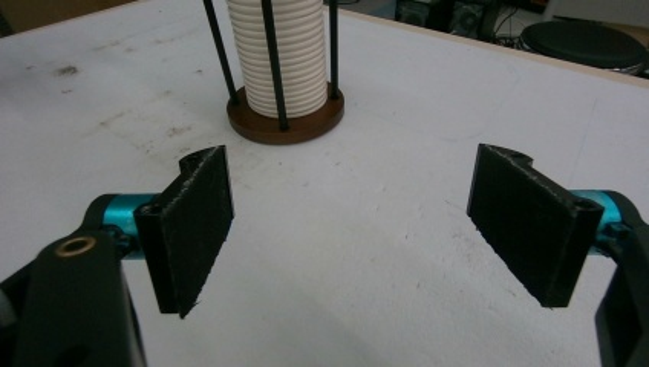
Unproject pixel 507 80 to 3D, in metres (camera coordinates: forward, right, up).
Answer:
(0.344, 0.191, 0.107)

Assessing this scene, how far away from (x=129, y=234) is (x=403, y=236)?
6.35 inches

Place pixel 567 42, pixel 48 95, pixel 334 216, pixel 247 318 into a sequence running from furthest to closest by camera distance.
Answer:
pixel 567 42
pixel 48 95
pixel 334 216
pixel 247 318

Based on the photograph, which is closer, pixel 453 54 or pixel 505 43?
pixel 453 54

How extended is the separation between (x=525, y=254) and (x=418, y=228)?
0.409ft

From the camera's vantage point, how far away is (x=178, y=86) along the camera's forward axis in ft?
1.16

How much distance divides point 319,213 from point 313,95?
0.355 ft

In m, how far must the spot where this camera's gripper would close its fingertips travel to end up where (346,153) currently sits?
0.16

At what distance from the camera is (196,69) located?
0.38 metres

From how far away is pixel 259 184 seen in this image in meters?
0.24

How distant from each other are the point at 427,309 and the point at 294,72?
0.19 metres

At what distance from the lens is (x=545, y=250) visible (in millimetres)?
79

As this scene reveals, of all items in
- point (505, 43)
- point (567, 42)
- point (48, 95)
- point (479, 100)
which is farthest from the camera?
point (505, 43)

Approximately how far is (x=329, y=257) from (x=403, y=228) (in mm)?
51

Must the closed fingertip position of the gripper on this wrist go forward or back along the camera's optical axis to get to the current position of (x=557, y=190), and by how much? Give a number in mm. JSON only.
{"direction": "back", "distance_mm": 33}

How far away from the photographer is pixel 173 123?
0.30 m

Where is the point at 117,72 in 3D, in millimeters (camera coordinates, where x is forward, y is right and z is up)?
(380, -238, 127)

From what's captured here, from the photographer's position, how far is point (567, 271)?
7.6cm

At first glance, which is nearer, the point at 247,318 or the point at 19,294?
the point at 19,294

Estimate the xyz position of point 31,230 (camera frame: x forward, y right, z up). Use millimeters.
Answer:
(218, -193, -31)

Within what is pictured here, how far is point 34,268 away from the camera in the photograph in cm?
6.0

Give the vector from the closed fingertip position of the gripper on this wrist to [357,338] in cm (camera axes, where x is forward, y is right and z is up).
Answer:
(5.1, 0.8, -7.0)

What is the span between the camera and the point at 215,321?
0.17 meters

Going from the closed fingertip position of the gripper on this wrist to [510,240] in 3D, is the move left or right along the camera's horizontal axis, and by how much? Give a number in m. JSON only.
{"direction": "right", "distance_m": 0.043}

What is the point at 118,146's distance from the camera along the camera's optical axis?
0.921ft

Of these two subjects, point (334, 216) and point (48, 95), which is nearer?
point (334, 216)

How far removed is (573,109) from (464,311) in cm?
24.4
